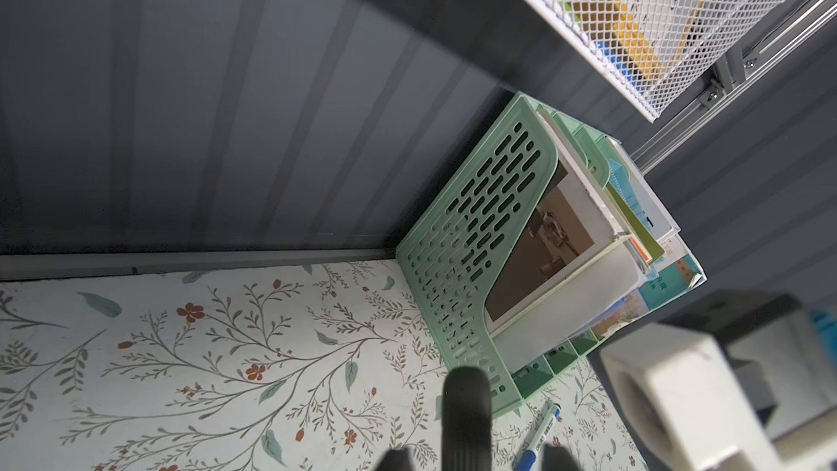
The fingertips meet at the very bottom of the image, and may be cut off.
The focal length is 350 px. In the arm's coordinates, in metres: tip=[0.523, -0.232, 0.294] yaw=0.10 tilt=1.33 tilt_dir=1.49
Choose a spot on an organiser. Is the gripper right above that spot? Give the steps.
Organiser: pixel (468, 225)
Going straight down, the gripper lands at: (470, 464)
Error right in the picture ≈ 0.090 m
Error up in the picture ≈ 0.299 m
Picture right, in the arm's axes = (cos(yaw), sin(yaw)) = (cos(0.10), sin(0.10)) = (0.995, 0.100)
Picture up, in the arm's axes = (-sin(yaw), cos(yaw)) = (-0.100, 0.995)
Move = error right · picture right + error up · picture up = 0.090 · (0.995, 0.100) + 0.299 · (-0.100, 0.995) = (0.060, 0.307) m
Target = tip + move = (0.523, -0.232) + (0.060, 0.307) = (0.583, 0.075) m
Length of the move = √(0.060² + 0.307²) = 0.313 m
Lined up (within 0.02 m)? 0.313 ≥ 0.02, so no
